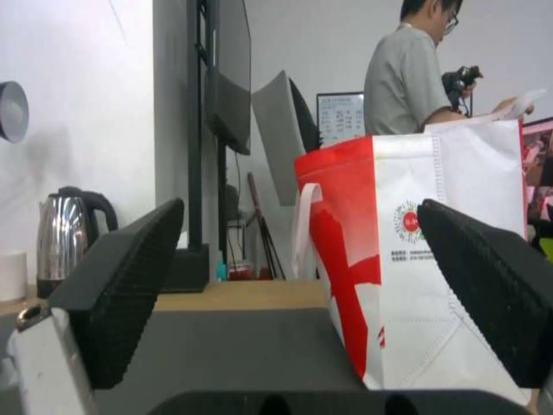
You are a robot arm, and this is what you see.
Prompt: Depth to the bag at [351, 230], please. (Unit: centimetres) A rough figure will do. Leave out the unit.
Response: 40

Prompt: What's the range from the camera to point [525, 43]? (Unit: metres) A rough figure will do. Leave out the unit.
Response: 2.72

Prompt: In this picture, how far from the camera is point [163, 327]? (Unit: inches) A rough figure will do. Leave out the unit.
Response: 24

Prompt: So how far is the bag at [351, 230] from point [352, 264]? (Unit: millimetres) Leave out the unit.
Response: 36

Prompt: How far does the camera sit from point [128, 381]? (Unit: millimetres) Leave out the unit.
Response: 426

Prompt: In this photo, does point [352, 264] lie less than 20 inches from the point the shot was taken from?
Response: Yes

